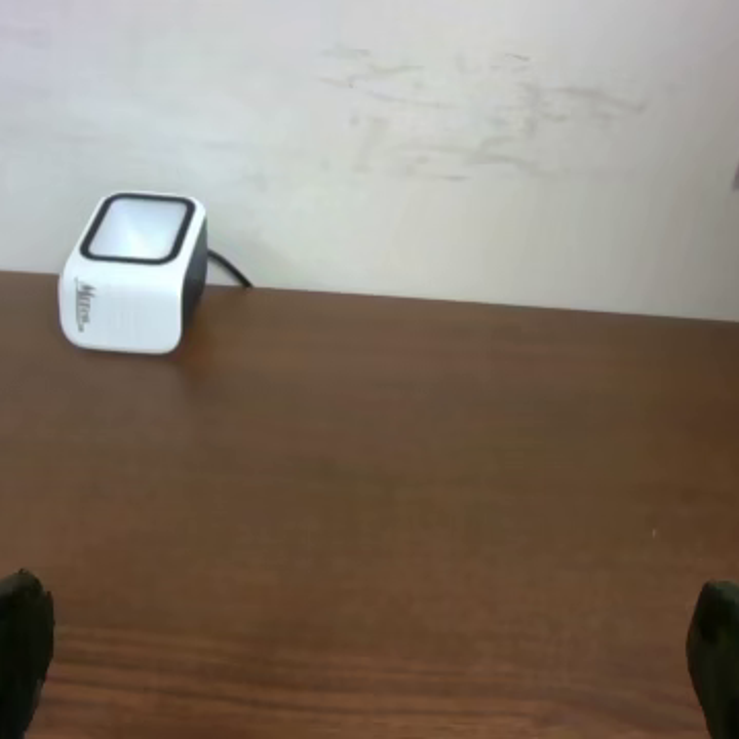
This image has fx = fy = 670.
**Question:** Align with the white barcode scanner located at [138, 259]: left or right? Tell me briefly.
**Answer:** Left!

**Question:** Forward gap along the tool axis between gripper tips and the white barcode scanner located at [138, 259] (cm)? Tell me briefly.
**Answer:** About 40.5 centimetres, forward only.

